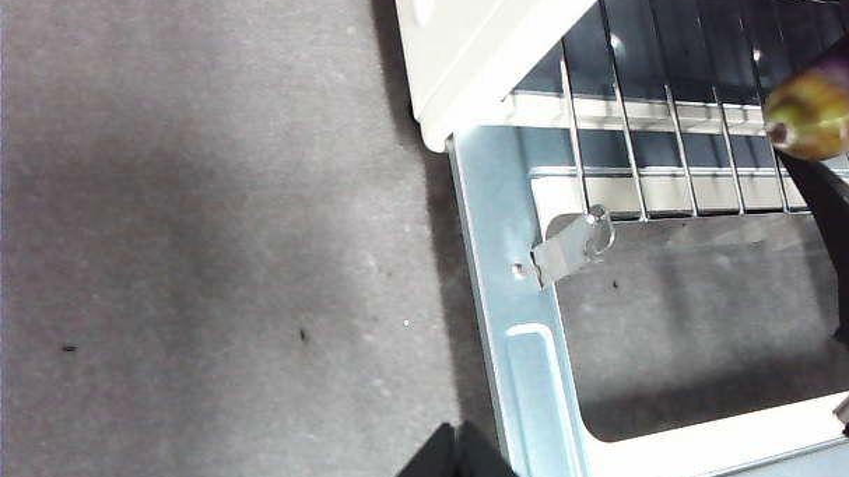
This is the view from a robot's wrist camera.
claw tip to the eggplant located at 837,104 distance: 19 centimetres
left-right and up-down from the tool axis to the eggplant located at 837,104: right by 13 centimetres, up by 5 centimetres
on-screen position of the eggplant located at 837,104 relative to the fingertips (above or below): above
